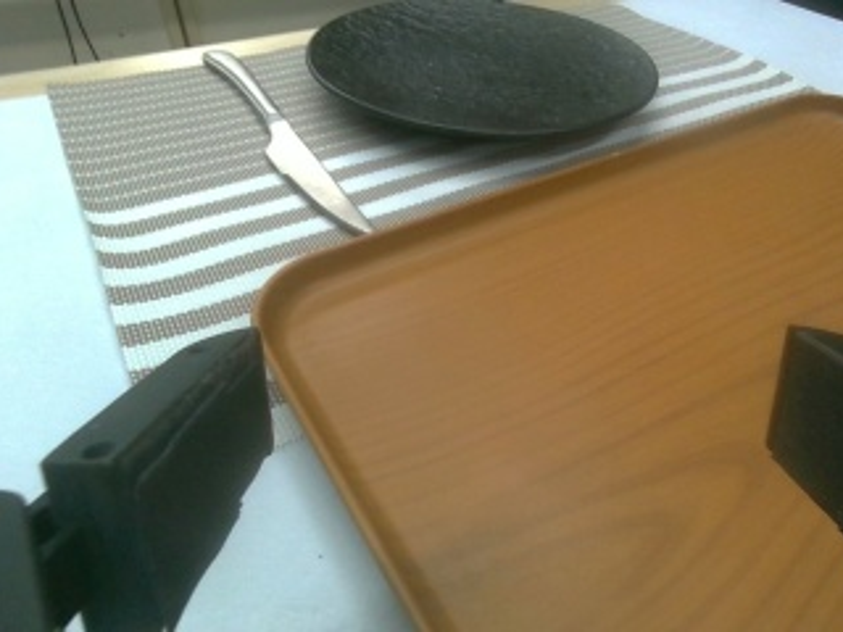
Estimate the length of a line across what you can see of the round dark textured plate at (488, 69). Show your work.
Real span ≈ 20.1 cm
Edge pixels: (312, 68), (654, 68)
Span in the image = 654 - 312 = 342 px
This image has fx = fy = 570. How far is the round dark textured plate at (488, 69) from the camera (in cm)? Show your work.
Depth = focal length * real span / span in the image = 570 * 20.1 / 342 = 33.5 cm
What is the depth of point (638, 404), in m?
0.186
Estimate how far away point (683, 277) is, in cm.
23.3
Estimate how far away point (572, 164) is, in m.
0.295
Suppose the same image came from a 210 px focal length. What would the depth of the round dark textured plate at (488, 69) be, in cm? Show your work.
Depth = focal length * real span / span in the image = 210 * 20.1 / 342 = 12.3 cm
